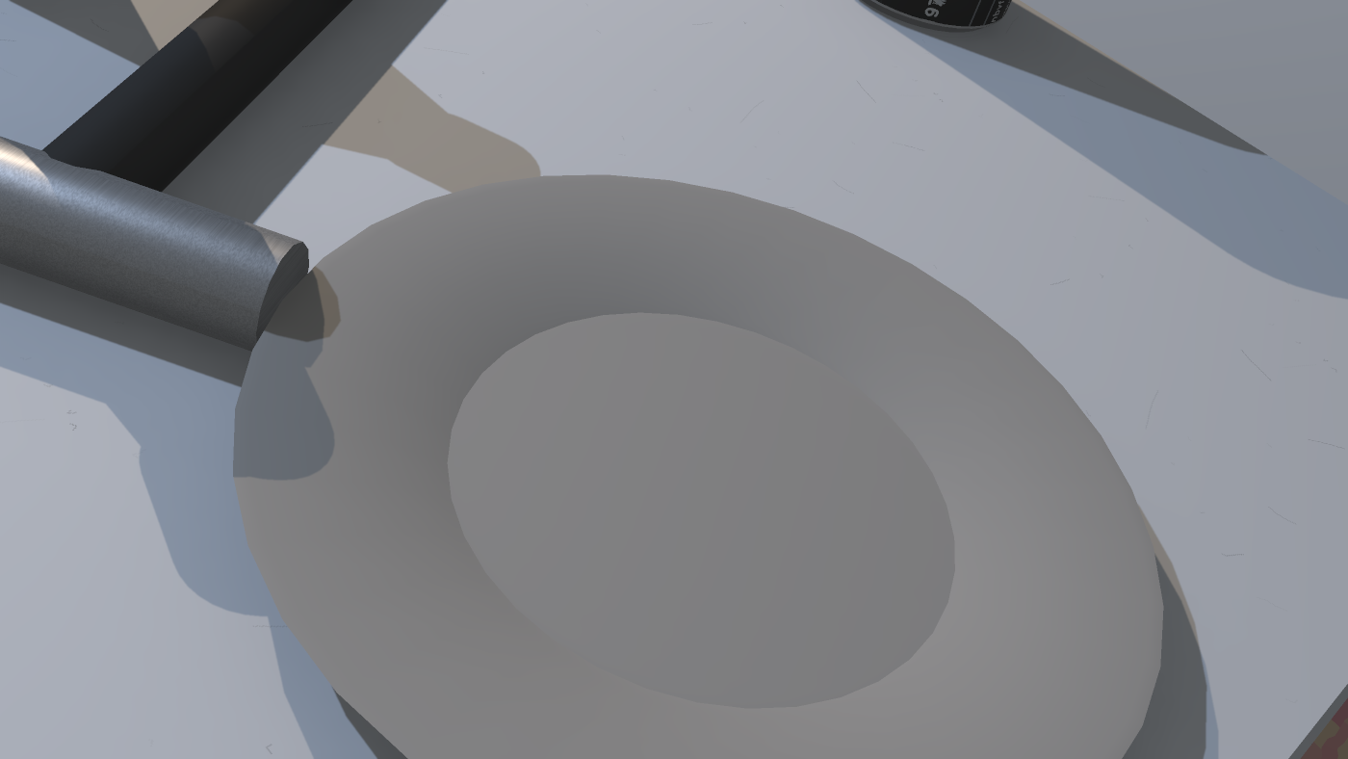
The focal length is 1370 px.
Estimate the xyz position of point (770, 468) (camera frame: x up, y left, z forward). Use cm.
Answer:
(-2.1, -2.3, 32.0)

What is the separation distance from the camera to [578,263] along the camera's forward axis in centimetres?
34.9

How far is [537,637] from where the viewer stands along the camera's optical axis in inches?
10.53

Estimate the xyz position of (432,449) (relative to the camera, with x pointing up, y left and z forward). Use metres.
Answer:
(-0.015, 0.052, 0.296)

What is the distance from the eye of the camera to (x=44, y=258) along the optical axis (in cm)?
29.8

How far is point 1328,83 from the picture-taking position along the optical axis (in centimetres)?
80.2

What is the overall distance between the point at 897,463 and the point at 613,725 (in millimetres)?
112

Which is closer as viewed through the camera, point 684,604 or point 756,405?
point 684,604

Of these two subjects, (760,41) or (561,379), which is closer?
(561,379)

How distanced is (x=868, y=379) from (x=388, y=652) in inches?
6.00

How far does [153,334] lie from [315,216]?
0.06m

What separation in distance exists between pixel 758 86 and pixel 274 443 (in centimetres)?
24.0

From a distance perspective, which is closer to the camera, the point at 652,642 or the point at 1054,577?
the point at 652,642

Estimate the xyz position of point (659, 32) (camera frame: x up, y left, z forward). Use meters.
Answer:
(0.119, 0.005, 0.469)

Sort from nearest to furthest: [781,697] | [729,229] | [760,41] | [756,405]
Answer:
[781,697]
[756,405]
[729,229]
[760,41]

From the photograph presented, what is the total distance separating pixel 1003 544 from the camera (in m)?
0.31

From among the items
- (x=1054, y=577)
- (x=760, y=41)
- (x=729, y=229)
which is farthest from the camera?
(x=760, y=41)

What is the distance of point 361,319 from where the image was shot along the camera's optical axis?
31.0 cm

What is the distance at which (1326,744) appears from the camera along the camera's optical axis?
1.18m

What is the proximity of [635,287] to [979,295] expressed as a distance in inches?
4.33

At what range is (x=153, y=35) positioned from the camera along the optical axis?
394 millimetres

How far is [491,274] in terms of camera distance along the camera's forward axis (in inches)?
13.23

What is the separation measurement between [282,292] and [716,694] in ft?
0.43
